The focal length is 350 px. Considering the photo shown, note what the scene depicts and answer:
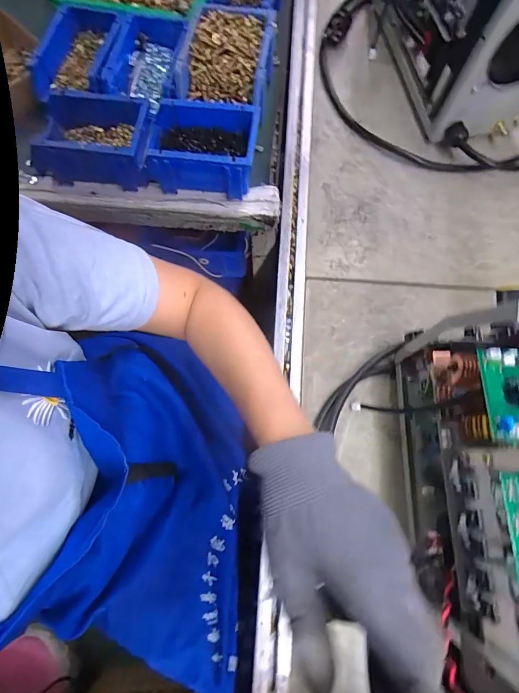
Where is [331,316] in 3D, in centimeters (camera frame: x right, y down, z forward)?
(10.1, -4.3, 49.5)

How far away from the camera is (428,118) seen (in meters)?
0.579

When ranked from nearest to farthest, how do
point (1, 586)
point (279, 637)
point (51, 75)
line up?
point (1, 586), point (279, 637), point (51, 75)

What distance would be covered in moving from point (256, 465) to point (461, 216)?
508mm

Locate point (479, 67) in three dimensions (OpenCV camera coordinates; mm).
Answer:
(285, -361, 459)

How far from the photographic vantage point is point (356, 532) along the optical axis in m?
0.189

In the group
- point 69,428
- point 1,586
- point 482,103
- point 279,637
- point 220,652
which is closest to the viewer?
point 1,586

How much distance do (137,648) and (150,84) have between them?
82.1 centimetres

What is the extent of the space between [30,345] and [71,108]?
44.1 cm

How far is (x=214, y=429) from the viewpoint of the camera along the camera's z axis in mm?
543

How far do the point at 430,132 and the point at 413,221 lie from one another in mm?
177

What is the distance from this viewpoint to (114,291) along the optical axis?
27.5cm

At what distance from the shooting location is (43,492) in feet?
0.841

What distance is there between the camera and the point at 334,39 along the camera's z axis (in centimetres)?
62.7

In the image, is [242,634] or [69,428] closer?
[69,428]

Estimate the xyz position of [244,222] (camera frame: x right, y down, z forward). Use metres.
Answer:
(-0.022, -0.183, 0.524)

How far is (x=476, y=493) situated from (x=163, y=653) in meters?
0.442

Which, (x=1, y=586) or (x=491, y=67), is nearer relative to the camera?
(x=1, y=586)

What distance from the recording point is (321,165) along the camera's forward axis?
57.1 cm

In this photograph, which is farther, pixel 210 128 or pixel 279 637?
pixel 210 128

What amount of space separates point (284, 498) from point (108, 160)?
1.599 ft

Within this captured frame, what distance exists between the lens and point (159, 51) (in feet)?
1.856

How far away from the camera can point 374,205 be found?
55.0 cm
